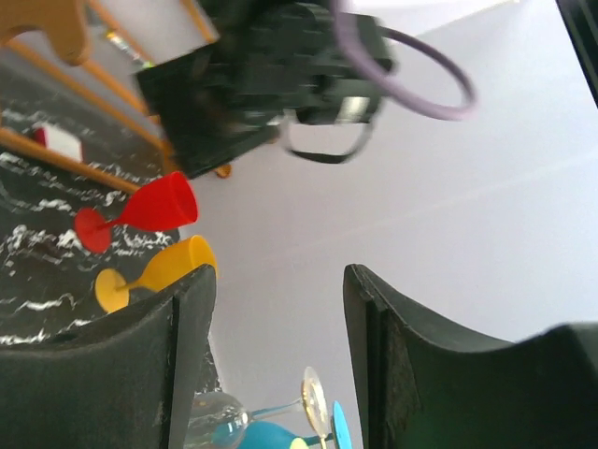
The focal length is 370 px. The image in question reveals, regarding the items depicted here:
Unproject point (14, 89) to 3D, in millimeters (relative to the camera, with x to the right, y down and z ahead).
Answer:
(-405, -196, 516)

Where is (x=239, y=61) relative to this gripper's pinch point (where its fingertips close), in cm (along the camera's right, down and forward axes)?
(-2.2, -10.1, 3.6)

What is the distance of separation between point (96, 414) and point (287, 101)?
0.188m

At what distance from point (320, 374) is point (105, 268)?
513mm

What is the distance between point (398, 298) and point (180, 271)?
48.3cm

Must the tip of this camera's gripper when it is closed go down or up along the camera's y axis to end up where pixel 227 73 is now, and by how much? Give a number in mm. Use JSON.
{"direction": "up", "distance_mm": 106}

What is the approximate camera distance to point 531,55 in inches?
31.29

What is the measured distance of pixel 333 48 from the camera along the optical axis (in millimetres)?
185

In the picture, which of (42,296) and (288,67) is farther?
(42,296)

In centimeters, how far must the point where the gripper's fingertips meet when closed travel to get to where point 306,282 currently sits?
72.1

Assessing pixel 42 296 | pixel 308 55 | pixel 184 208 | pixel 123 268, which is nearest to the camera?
pixel 308 55

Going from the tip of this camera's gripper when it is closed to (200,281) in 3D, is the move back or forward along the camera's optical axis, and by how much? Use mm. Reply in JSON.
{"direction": "back", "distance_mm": 28}

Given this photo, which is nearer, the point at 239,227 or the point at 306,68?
the point at 306,68

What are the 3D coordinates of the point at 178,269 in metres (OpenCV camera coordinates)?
(-0.177, 0.061, 0.539)

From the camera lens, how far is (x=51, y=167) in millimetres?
541

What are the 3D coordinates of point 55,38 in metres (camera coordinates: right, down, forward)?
(-0.293, -0.226, 0.435)

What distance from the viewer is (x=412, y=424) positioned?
0.072m

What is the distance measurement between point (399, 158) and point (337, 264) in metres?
0.282

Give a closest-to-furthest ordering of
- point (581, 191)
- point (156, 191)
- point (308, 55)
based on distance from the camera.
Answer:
point (308, 55) → point (156, 191) → point (581, 191)

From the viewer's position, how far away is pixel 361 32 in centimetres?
23.6

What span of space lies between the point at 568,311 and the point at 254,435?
0.678m

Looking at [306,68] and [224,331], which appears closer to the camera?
[306,68]

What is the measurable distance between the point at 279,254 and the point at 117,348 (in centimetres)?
81.2

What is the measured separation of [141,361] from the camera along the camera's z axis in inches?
2.90

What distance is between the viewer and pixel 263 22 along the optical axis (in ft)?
0.560

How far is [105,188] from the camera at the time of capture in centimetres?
64.8

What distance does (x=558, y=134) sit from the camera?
77.8 centimetres
